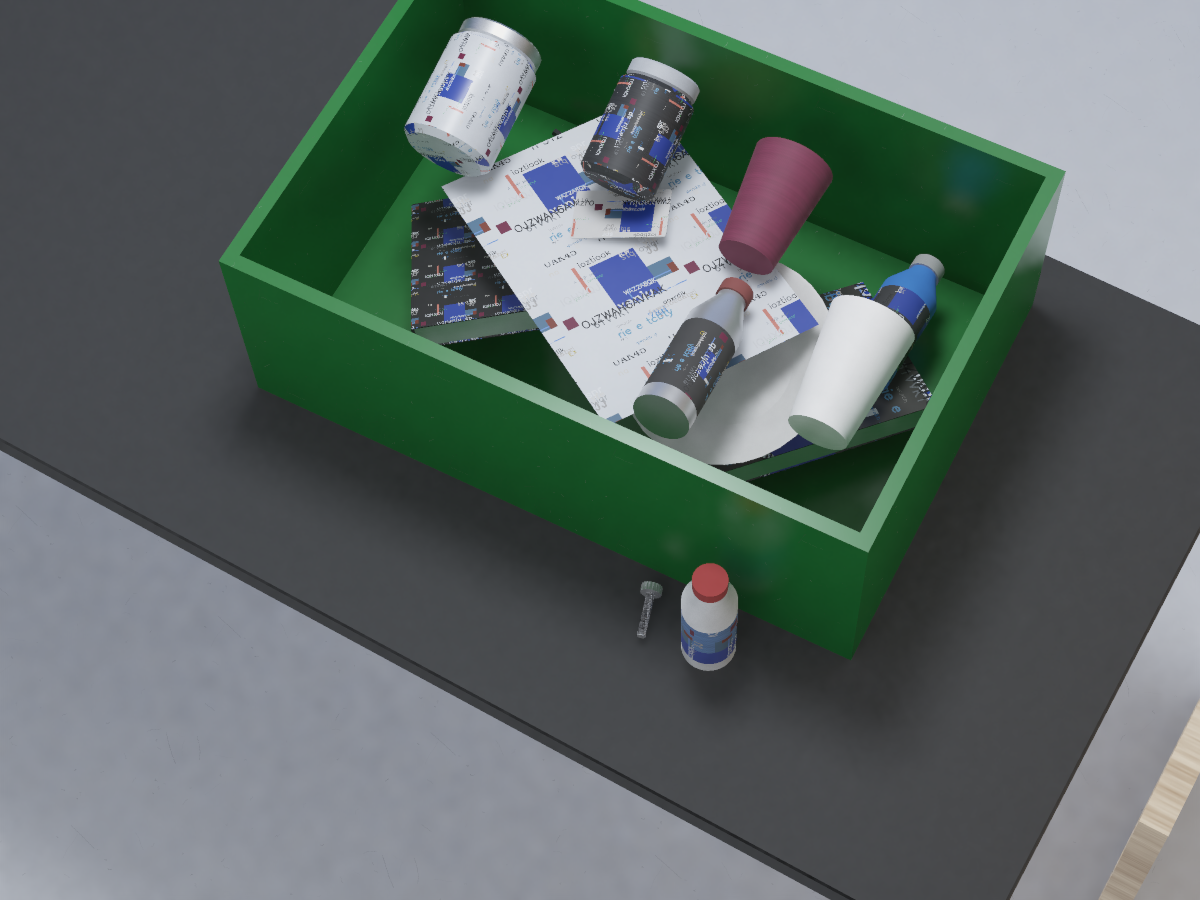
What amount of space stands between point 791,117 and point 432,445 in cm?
43.4

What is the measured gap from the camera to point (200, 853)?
279.2 centimetres

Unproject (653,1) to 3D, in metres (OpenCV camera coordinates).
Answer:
(0.072, -0.606, 3.327)

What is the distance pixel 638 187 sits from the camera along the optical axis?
6.962 ft

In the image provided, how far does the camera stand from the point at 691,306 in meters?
2.123

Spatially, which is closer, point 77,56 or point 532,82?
point 532,82

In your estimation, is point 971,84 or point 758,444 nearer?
point 758,444

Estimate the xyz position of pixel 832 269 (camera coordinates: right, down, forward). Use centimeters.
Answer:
(21.8, -16.9, 230.6)

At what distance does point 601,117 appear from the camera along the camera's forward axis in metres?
2.240

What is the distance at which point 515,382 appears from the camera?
2.011 metres

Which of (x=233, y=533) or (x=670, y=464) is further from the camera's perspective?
(x=233, y=533)

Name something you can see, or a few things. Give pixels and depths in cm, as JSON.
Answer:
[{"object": "jar", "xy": [473, 97], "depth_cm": 214.4}]

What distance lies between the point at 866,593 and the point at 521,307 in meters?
0.403

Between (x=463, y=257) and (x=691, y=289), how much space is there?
0.229 meters

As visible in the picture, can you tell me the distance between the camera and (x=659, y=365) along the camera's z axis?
2.029 metres

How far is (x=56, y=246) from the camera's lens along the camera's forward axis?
234.6 cm

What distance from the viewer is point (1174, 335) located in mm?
2266

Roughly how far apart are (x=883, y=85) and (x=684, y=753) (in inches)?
55.46
